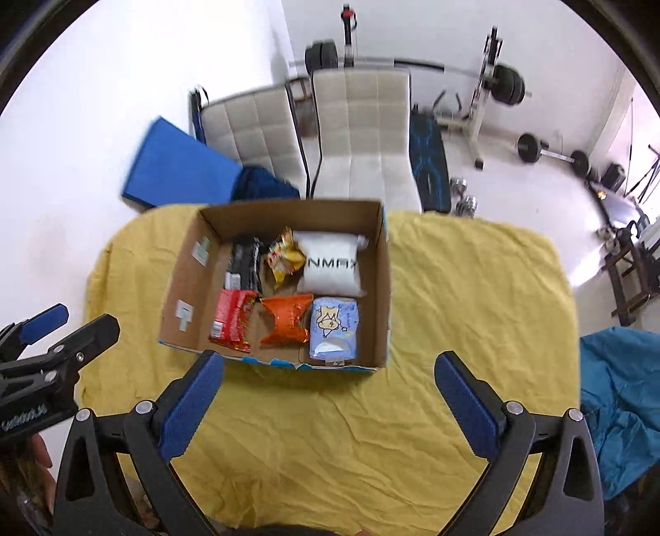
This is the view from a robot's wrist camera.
Give the depth of the red packet at (229, 320) relative to the camera. Round it. Not visible? Then just say "missing".
Roughly 40 centimeters.
What's the z-distance of the light blue tissue pack from the camera? Round it. Not visible? Then just say "missing".
37 centimeters or so.
which of the spot at pixel (229, 166) and the spot at pixel (171, 111) does the camera see from farther away
The spot at pixel (229, 166), by depth.
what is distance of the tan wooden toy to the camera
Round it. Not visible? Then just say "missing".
missing
What depth does the camera see the spot at pixel (353, 64) at? Round it.
Estimated at 128 centimeters.
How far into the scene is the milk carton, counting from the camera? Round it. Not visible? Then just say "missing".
missing
Is there an orange bag in this image? Reply YES or NO.
YES
